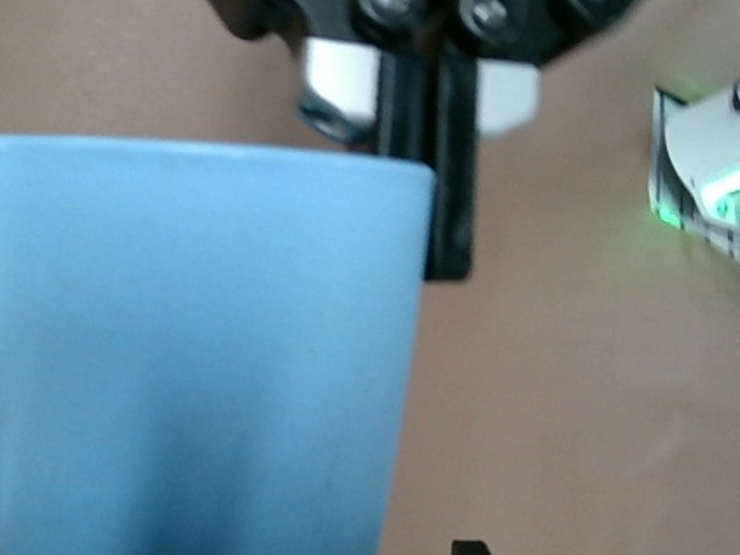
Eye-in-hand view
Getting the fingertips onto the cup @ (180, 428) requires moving 5mm to the left, 50mm up and 68mm back.
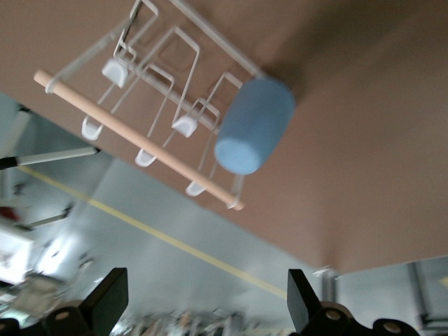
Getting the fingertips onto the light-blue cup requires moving 40mm to the right, 99mm up and 144mm forward.
